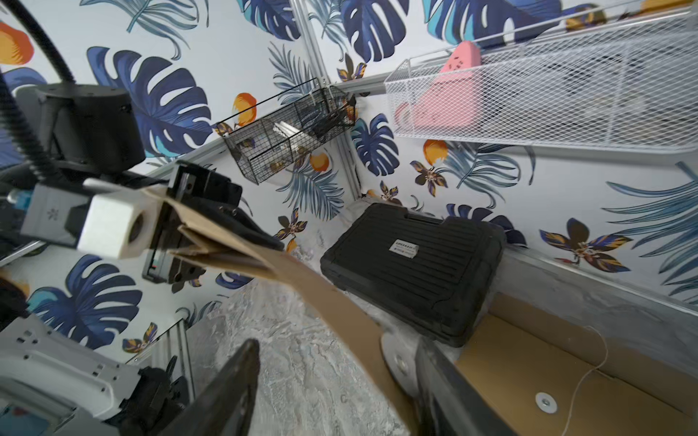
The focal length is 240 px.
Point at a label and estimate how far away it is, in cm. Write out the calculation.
Location: (405, 247)
Edge pixels: (392, 244), (417, 252)
Span in the image = sqrt((417 - 392)^2 + (252 - 244)^2) = 26 px
Actual span ≈ 6.1 cm
Distance = focal length * actual span / span in the image = 240 * 6.1 / 26 = 56.3 cm
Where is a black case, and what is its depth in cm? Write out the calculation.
Location: (414, 271)
Edge pixels: (344, 233), (489, 293)
Span in the image = sqrt((489 - 344)^2 + (293 - 233)^2) = 157 px
Actual span ≈ 36.7 cm
Distance = focal length * actual span / span in the image = 240 * 36.7 / 157 = 56.1 cm
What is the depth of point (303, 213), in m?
0.92
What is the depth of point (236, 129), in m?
0.69
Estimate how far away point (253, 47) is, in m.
0.68
